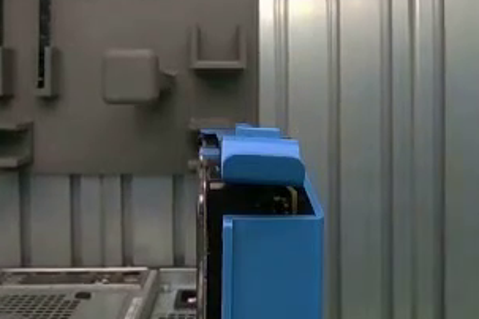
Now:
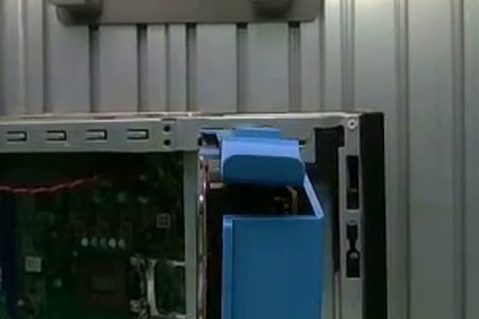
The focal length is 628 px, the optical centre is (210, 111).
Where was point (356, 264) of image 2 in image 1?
out of view
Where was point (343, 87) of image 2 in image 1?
hidden
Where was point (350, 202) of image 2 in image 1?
out of view
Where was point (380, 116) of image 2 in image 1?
out of view
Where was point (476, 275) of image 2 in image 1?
out of view
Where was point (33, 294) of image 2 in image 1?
out of view
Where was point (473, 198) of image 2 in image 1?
out of view
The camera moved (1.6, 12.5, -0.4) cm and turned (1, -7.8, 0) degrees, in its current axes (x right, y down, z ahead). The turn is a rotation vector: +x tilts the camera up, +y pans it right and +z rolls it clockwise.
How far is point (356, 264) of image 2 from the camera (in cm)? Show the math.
Same point in image 1: out of view, so can't triangulate
Depth ≈ 30.3 cm
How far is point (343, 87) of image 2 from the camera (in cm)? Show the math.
Same point in image 1: hidden, so can't triangulate
Depth ≈ 46.9 cm
